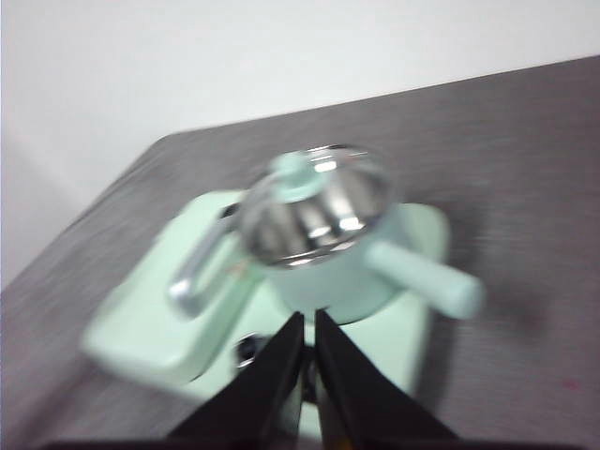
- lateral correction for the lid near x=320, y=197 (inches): 0.4 right
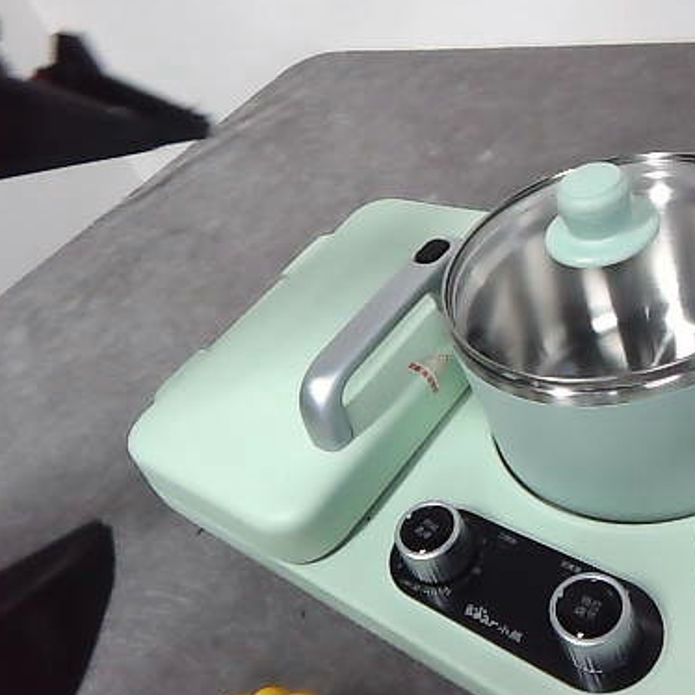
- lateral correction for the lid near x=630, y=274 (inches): 3.7 right
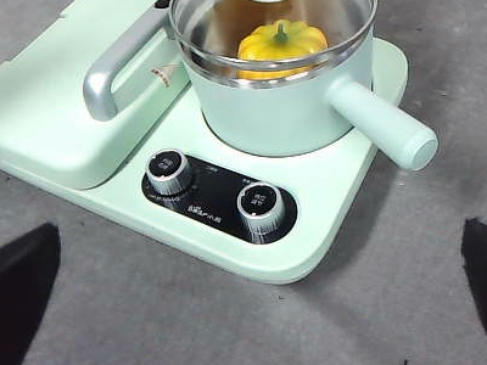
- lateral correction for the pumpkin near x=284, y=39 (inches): 0.8 right
